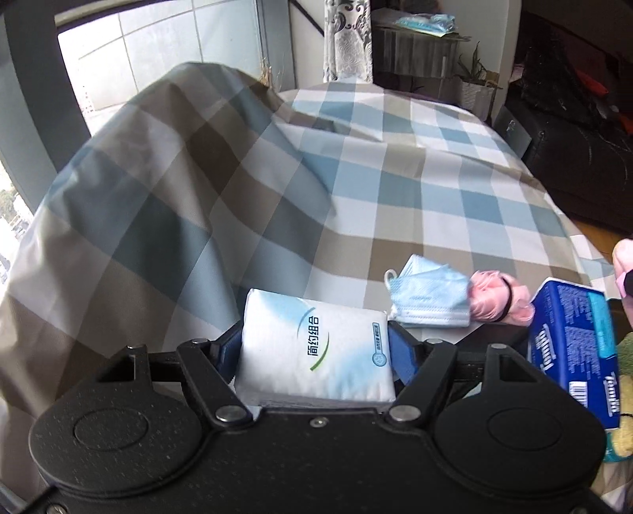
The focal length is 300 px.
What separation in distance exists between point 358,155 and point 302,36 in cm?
97.5

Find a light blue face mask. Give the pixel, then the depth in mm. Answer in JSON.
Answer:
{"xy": [431, 301], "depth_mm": 249}

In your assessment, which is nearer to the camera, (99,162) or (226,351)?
(226,351)

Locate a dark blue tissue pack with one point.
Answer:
(574, 344)

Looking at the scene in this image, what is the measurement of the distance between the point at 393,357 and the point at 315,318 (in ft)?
0.130

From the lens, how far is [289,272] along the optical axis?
29.6 centimetres

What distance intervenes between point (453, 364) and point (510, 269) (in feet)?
0.979

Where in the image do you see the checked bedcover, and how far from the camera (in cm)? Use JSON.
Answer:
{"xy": [396, 178], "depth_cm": 41.1}

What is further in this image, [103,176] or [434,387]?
[103,176]

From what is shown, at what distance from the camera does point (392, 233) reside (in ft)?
1.167

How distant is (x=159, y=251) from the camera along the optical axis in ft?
0.635

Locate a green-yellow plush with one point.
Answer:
(627, 395)

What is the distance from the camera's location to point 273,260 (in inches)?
11.60

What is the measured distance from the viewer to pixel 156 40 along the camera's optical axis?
86.2cm

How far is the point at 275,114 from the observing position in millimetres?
429

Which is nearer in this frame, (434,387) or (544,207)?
(434,387)

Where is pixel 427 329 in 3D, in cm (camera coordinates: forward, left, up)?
(27.0, -10.5, -7.0)

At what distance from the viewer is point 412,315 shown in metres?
0.255

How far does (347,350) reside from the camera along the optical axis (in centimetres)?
12.4

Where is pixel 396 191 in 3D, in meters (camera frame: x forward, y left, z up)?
(0.401, -0.108, 0.094)

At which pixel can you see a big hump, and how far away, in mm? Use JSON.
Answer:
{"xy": [139, 198], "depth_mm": 187}

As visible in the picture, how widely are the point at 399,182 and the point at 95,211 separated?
1.237ft
